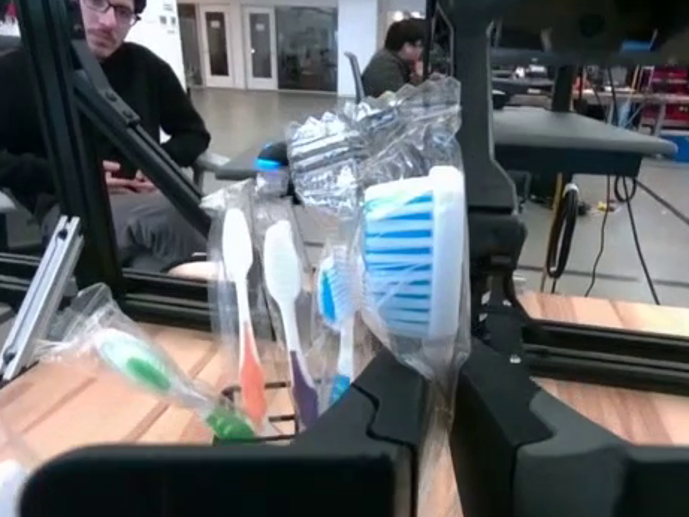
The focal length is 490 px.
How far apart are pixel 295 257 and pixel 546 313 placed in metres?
0.423

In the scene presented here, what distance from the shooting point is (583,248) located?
2878 millimetres

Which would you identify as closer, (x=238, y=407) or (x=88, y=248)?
(x=238, y=407)

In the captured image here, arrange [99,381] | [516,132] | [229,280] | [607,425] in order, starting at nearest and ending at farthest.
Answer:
[229,280], [607,425], [99,381], [516,132]

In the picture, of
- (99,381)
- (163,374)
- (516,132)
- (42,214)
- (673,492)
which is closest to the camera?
(673,492)

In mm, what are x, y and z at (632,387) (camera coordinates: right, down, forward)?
(255, 115, 405)

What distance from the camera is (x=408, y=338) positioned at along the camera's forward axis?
0.279 ft

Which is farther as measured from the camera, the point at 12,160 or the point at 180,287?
the point at 12,160

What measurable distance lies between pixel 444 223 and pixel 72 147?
1.511 ft

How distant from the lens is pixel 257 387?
0.247m

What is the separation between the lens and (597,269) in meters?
2.615

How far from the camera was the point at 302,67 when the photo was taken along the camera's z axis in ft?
15.360

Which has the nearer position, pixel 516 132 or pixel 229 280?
pixel 229 280

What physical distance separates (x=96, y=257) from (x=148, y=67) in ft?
3.536

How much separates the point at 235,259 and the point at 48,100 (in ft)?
1.024

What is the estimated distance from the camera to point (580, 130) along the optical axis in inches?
33.96

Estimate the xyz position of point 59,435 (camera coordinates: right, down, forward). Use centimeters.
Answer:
(-20.5, 12.8, 36.5)

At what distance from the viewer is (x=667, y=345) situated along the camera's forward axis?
437mm

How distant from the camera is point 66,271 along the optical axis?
1.545 feet

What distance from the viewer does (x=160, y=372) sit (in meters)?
0.174

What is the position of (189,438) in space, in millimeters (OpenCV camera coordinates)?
(-113, 131, 362)

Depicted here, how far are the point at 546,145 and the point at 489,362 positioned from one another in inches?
31.76

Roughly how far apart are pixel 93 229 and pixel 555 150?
69.2cm
